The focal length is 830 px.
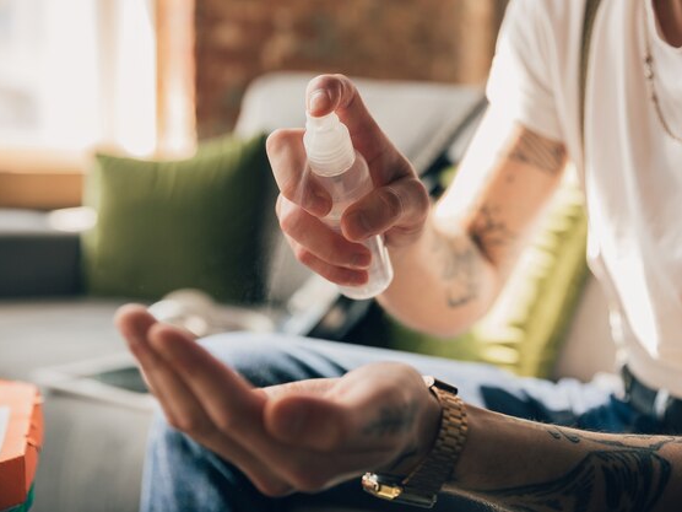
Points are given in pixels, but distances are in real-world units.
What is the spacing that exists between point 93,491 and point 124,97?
1878 millimetres

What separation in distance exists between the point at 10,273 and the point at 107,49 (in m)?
1.18

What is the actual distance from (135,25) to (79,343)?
1.57 metres

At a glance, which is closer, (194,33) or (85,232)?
(85,232)

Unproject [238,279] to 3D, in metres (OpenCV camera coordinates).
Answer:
(-0.20, 0.05, 1.63)

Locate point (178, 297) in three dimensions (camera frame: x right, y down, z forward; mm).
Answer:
(-297, 76, 1511)

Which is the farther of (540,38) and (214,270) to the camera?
(214,270)

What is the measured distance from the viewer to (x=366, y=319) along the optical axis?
3.74 feet

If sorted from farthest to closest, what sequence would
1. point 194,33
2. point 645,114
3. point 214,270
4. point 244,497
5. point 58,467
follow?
point 194,33 > point 214,270 > point 58,467 > point 645,114 > point 244,497

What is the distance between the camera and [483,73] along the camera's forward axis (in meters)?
3.16

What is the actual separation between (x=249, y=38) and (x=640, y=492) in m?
2.23

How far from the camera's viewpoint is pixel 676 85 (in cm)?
78

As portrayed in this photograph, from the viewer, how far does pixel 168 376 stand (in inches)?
17.5

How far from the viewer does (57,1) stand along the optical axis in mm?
2684

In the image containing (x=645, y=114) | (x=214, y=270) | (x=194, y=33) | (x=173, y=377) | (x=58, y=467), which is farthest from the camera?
(x=194, y=33)

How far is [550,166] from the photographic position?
3.11ft

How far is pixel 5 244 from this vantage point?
177 cm

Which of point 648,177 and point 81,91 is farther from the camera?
point 81,91

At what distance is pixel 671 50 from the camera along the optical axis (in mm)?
780

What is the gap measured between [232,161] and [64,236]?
437 millimetres

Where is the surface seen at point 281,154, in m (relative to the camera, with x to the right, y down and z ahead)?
(-0.05, -0.08, 0.63)

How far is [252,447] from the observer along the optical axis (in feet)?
1.45

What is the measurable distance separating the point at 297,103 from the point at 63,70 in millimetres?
1361
